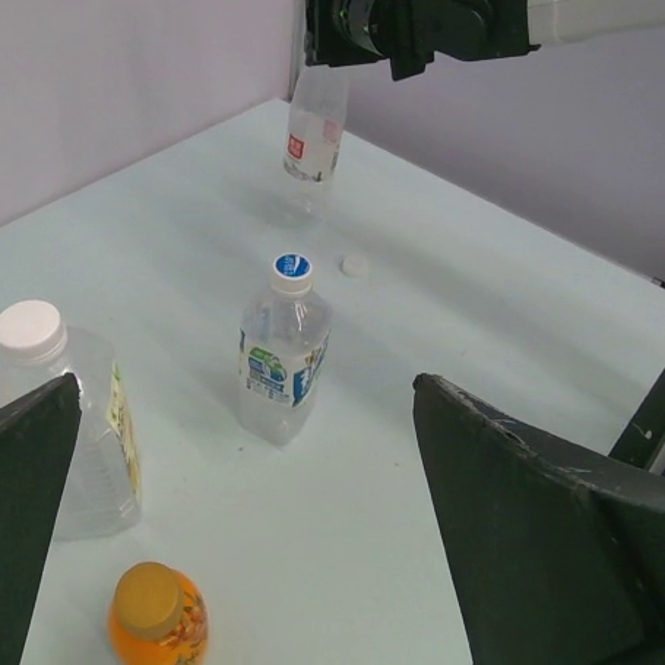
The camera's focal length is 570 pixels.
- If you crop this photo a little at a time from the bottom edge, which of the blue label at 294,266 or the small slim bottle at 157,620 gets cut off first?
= the small slim bottle
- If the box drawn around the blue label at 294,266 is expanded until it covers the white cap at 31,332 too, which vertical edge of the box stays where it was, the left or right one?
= right
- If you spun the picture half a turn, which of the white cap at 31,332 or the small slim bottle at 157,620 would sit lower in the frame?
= the white cap
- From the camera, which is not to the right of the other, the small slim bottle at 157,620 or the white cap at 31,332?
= the white cap
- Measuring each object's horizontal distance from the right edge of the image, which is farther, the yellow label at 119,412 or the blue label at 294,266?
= the yellow label
